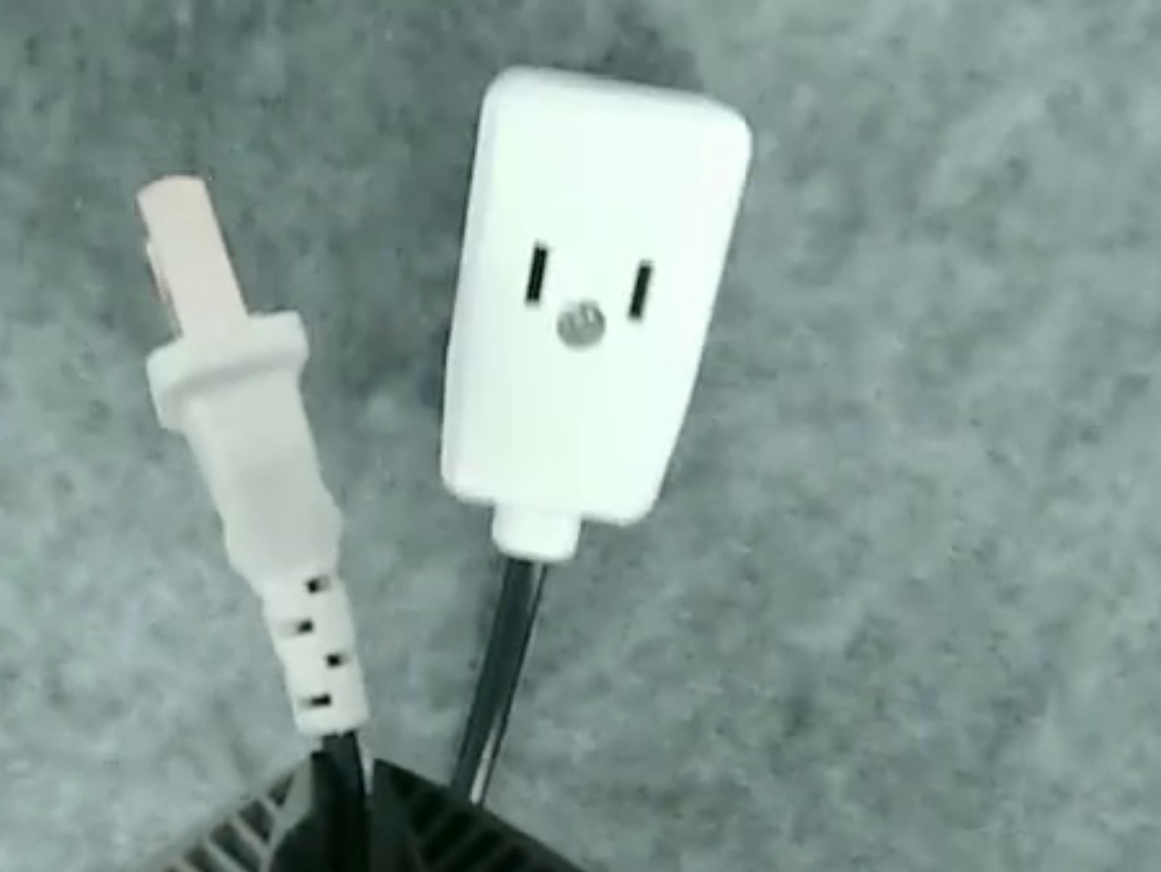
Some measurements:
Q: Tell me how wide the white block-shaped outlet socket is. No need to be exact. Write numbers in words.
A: Three centimetres
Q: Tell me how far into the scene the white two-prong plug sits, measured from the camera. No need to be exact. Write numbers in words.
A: Eleven centimetres
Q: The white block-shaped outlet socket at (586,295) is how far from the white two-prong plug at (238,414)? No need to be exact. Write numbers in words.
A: Five centimetres
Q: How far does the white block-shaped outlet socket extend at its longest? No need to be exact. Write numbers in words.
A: Six centimetres
